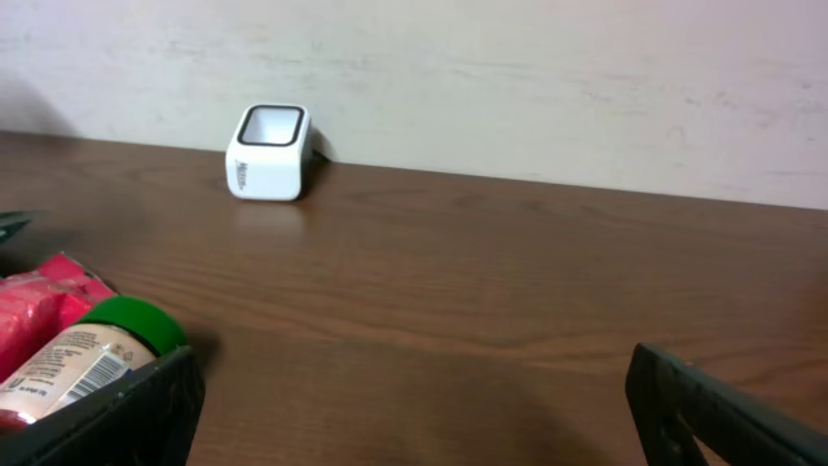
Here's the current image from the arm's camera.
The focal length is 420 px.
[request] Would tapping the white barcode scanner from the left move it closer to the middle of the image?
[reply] Yes.
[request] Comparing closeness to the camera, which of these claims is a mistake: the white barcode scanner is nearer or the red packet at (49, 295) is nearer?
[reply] The white barcode scanner is nearer.
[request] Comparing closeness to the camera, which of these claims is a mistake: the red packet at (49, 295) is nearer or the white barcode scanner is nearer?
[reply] The white barcode scanner is nearer.
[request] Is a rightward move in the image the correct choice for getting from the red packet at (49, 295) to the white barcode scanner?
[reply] Yes.
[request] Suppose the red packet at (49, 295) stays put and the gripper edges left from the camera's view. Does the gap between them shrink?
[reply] Yes.
